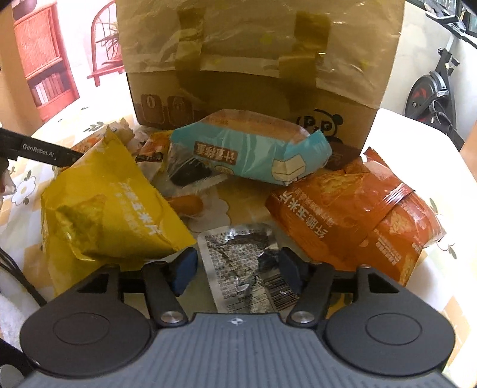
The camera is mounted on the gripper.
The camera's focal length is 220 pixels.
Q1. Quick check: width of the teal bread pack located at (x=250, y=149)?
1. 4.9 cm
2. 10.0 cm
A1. 1.

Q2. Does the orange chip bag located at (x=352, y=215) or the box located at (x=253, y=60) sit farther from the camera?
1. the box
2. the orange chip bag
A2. 1.

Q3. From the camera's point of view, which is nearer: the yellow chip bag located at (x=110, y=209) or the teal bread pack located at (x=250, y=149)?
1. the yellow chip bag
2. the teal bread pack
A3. 1.

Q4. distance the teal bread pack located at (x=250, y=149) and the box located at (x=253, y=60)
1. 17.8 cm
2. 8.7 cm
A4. 2.

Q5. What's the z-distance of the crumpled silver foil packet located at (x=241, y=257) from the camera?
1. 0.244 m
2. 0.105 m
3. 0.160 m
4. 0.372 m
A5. 3.

